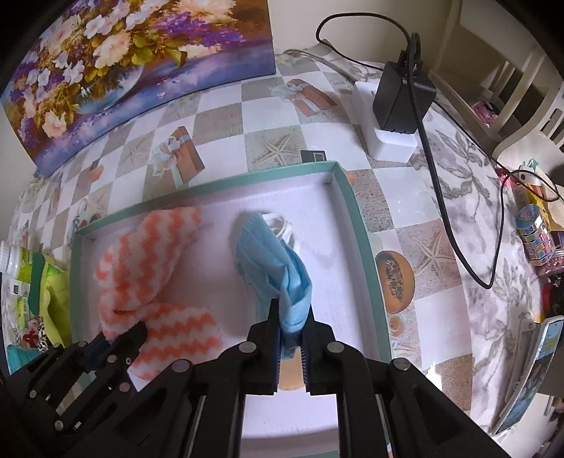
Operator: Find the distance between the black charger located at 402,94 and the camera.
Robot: 12.6 cm.
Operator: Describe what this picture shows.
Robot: A black robotic gripper reaches over a green-rimmed tray holding pieces of fabric, on a patterned table with a floral picture, a power strip and a black cord nearby.
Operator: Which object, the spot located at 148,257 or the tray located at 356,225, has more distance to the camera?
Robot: The tray.
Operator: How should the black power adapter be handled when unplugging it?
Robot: Grip the adapter's body and pull it straight out rather than tugging on its cord.
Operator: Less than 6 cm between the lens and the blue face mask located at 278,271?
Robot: No.
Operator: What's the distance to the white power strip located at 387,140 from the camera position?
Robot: 17.5 cm.
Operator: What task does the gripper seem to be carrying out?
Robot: It seems to be picking up or placing a piece of fabric in a shallow tray.
